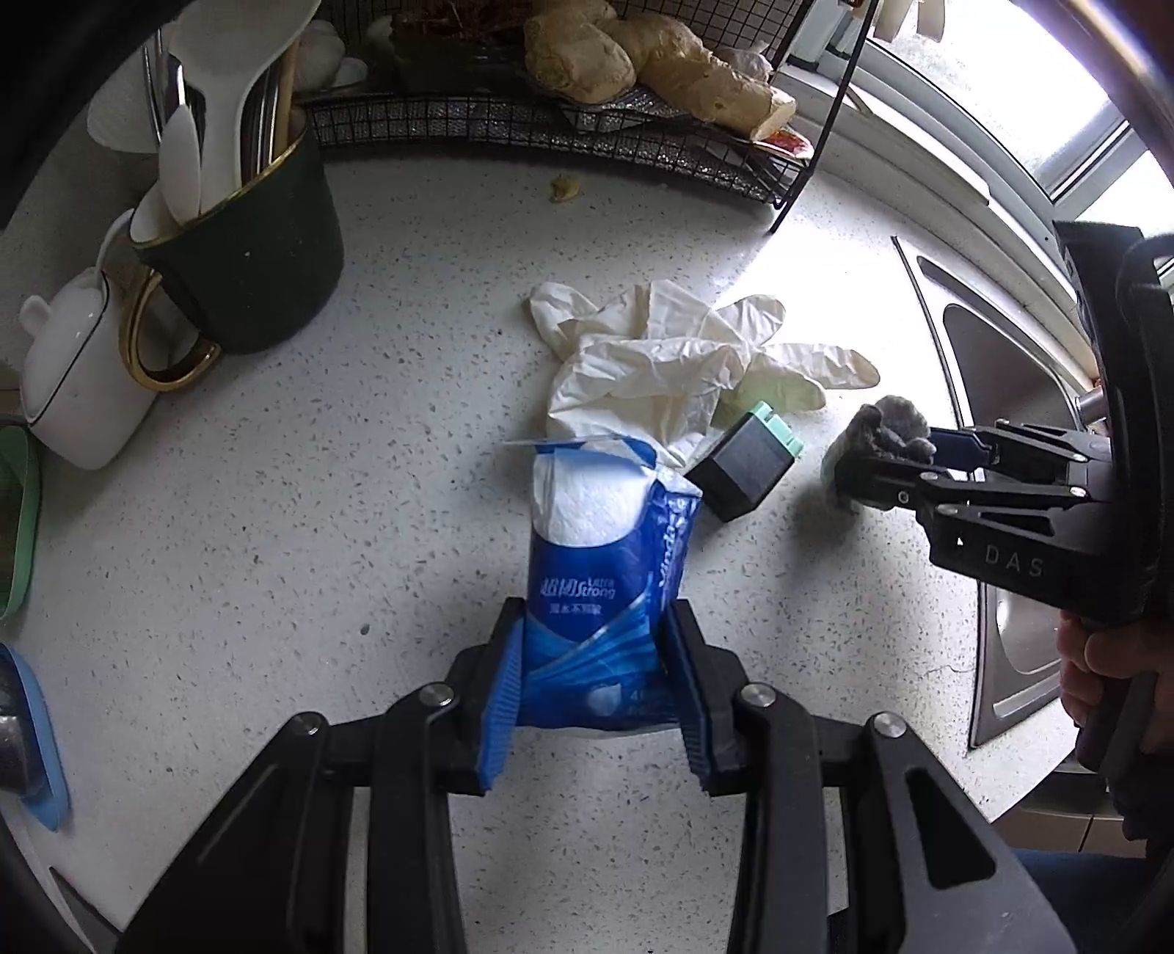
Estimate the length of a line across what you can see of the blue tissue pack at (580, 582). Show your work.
Physical size ≈ 3.9 cm
Edge pixels: (528, 579), (677, 588)
Size in pixels = √((677 - 528)² + (588 - 579)²) = 149 px
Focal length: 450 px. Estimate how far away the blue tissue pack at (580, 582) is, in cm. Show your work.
Depth = focal length × physical size / size in pixels = 450 × 3.9 / 149 = 11.8 cm
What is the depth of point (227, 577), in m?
0.137
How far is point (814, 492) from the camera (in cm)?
19.7
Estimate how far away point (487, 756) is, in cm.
6.4
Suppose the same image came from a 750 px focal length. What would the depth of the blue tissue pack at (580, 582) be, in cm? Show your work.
Depth = focal length × physical size / size in pixels = 750 × 3.9 / 149 = 19.6 cm
